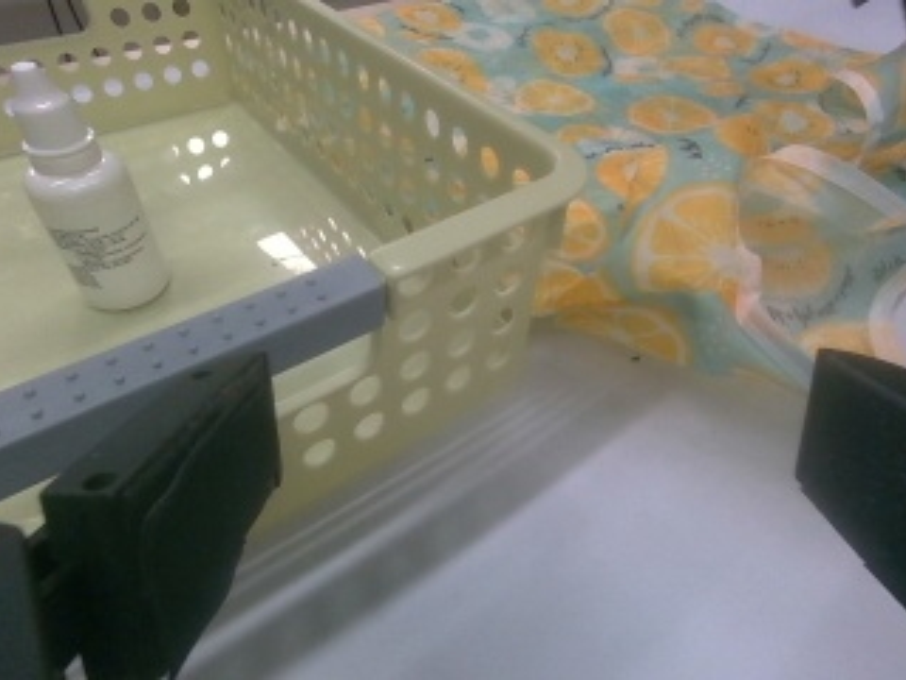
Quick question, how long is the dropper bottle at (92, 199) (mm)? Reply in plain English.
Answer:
The longest side of the dropper bottle at (92, 199) is approximately 83 millimeters.
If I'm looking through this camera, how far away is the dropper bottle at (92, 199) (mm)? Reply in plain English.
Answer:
The dropper bottle at (92, 199) has a depth from the camera of 198 millimeters.
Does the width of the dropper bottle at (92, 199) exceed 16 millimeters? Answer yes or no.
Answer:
Yes.
